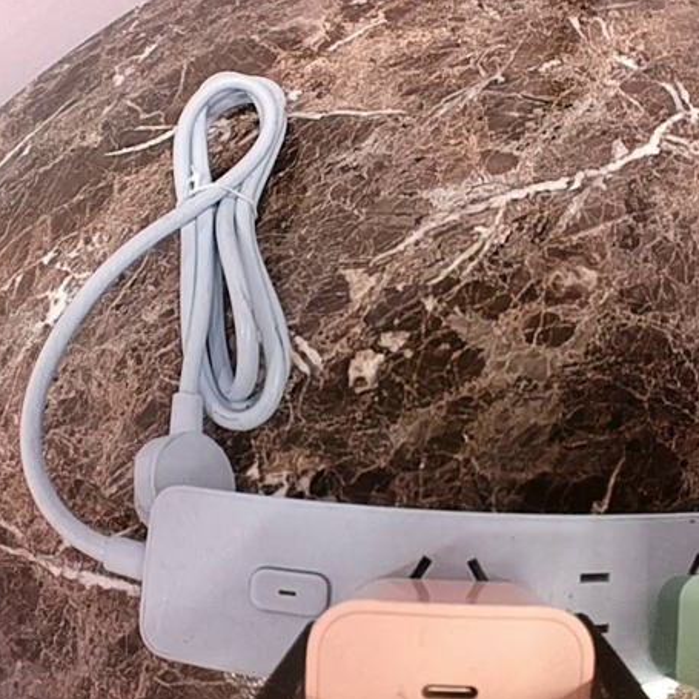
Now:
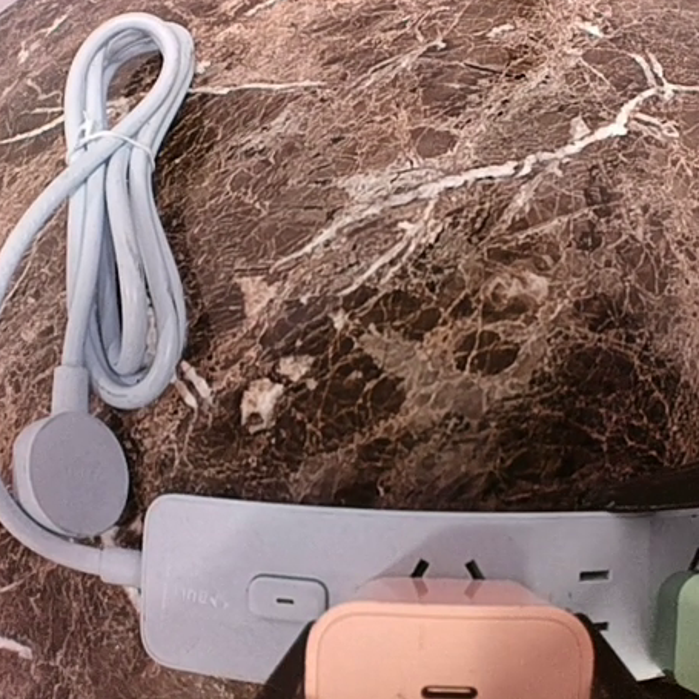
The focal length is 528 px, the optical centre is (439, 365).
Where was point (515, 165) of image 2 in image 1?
[567, 180]
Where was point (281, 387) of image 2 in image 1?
[382, 356]
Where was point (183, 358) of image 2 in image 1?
[296, 338]
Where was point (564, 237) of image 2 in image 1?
[609, 238]
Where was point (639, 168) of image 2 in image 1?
[670, 181]
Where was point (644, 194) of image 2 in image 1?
[674, 203]
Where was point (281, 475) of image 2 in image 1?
[383, 426]
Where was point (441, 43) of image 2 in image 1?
[501, 77]
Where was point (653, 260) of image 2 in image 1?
[683, 257]
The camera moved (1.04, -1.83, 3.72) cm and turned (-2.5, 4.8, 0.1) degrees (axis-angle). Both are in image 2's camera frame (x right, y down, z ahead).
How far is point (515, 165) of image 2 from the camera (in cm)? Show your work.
Match in image 1: (567, 180)
Lens distortion: too large to triangulate
Depth by eye ≈ 18.2 cm
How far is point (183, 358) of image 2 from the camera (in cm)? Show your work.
Match in image 1: (296, 338)
Lens distortion: too large to triangulate
Depth by eye ≈ 15.5 cm
